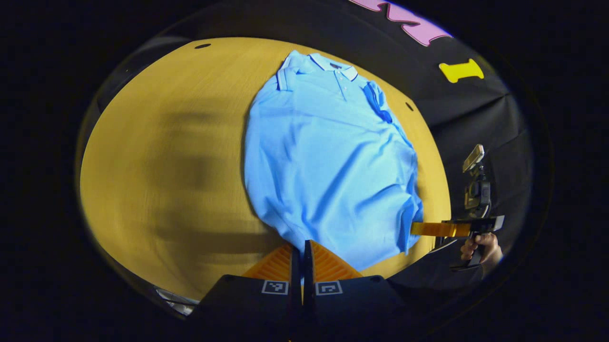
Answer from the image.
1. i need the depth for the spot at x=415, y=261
23.5 centimeters
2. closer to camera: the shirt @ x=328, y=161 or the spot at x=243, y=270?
The spot at x=243, y=270
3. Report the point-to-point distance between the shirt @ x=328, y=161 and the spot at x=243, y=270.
19.0 centimeters
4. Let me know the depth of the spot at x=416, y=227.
22.5 centimeters
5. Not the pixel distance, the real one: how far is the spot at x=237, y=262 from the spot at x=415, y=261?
38.2 centimeters
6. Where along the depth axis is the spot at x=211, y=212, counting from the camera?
13.0 centimeters
